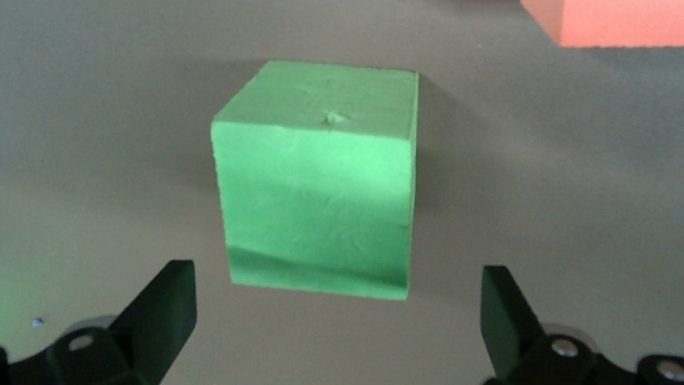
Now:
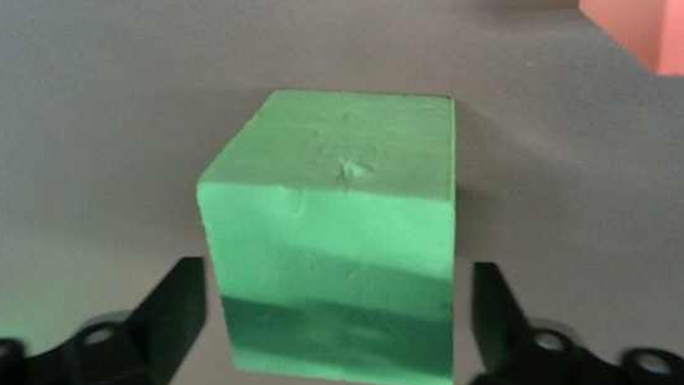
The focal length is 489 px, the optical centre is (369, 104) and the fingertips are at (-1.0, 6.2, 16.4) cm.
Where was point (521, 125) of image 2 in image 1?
[472, 96]
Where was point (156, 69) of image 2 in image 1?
[166, 39]
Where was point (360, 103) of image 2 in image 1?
[341, 73]
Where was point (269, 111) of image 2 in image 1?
[265, 75]
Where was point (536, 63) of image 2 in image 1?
[485, 46]
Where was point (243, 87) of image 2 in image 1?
[241, 57]
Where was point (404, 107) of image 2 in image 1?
[377, 77]
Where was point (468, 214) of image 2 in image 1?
[428, 172]
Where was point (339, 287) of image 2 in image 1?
[321, 210]
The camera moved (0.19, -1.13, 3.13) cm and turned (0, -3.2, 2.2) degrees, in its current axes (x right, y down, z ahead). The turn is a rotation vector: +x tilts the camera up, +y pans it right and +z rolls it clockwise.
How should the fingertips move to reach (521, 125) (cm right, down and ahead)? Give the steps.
In image 1: (472, 96)
Lens distortion: small
With the camera's turn undone = (472, 96) rotated by (0, 3.2, -2.2) degrees = (500, 91)
Parallax in y = 91 - 125 = -34 px
Pixels from centre = 91 - 104 = -13 px
Depth = (focal length * move down - pixels from centre * move ahead) / parallax = (489 * (-1.13) - (-13) * 3.13) / (-34) = (-552.57 - (-40.69)) / (-34) = -511.88 / (-34) = 15.1 cm
Right of the camera = (x - centre x) * depth / focal length = (521 - 369) * 15.1 / 489 = 4.7 cm
Down from the camera = (y - centre y) * depth / focal length = (125 - 104) * 15.1 / 489 = 0.6 cm
Offset = (right, down, depth) - fingertips = (4.7, 0.6, 15.1) - (-1.0, 6.2, 16.4) = (5.7, -5.6, -1.3) cm
Between the fingers? no
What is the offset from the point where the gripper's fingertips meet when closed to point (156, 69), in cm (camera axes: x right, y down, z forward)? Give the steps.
In image 1: (166, 39)
Lens distortion: small
With the camera's turn undone = (166, 39) rotated by (0, 3.2, -2.2) degrees = (195, 48)
Parallax in x = 195 - 156 = 39 px
Pixels from centre = 195 - 369 = -174 px
Depth = (focal length * move right - pixels from centre * move ahead) / parallax = (489 * 0.19 - (-174) * 3.13) / 39 = (92.91 - (-544.62)) / 39 = 637.53 / 39 = 16.3 cm
Right of the camera = (x - centre x) * depth / focal length = (156 - 369) * 16.3 / 489 = -7.1 cm
Down from the camera = (y - centre y) * depth / focal length = (69 - 104) * 16.3 / 489 = -1.2 cm
Offset = (right, down, depth) - fingertips = (-7.1, -1.2, 16.3) - (-1.0, 6.2, 16.4) = (-6.1, -7.4, -0.1) cm
Between the fingers? no
